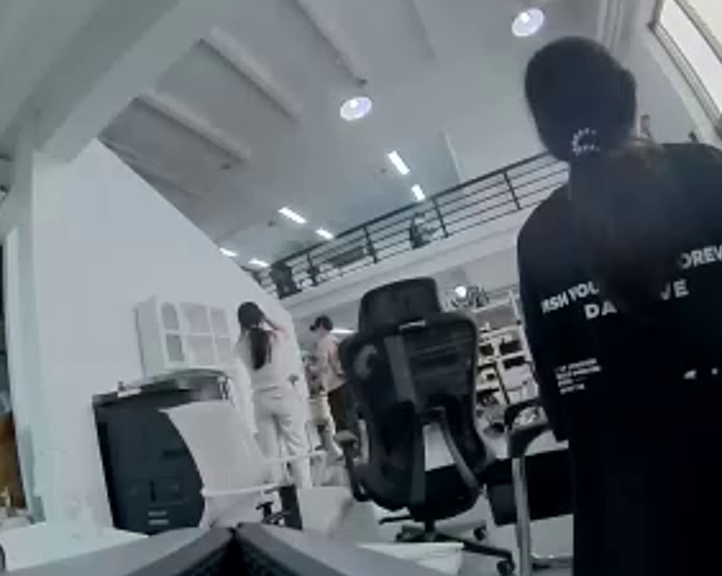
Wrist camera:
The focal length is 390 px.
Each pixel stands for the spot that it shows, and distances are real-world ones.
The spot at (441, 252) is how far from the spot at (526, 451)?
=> About 5.25 m
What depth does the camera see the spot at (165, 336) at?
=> About 2.86 m
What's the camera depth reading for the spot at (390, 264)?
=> About 6.28 m
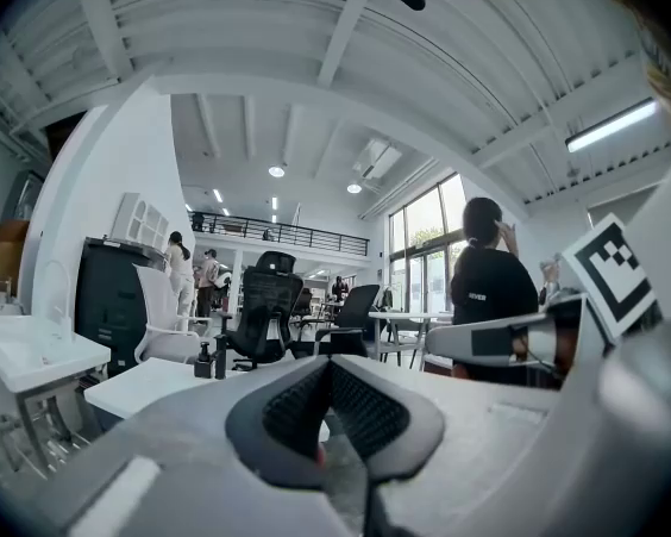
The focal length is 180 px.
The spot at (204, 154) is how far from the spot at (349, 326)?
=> About 6.98 m
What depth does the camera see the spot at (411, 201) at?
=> About 5.30 m
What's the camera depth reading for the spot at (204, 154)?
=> About 4.47 m
